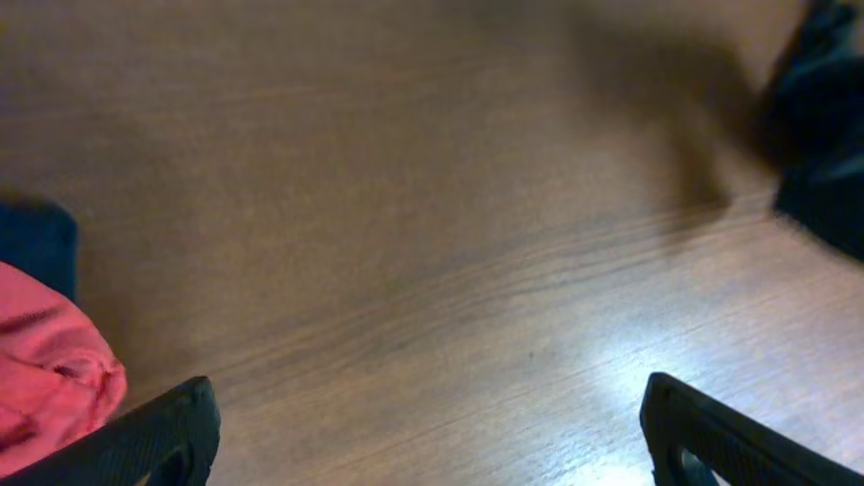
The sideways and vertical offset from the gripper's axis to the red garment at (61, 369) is 0.173 meters left and 0.070 meters down.
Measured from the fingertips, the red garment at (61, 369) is 0.205 meters away.
